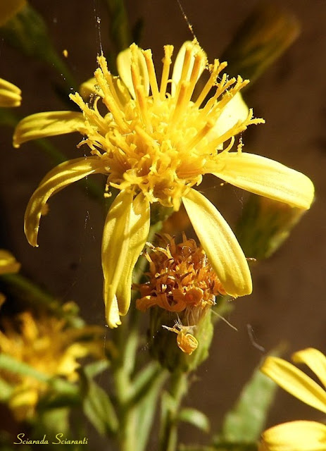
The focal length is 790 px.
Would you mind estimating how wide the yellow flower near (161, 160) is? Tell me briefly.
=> 18 mm
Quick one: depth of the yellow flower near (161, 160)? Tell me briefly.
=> Approximately 50 mm.
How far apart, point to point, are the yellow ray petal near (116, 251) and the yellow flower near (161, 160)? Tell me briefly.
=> Looks like 7 mm.
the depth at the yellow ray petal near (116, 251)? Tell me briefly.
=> Close to 48 mm.
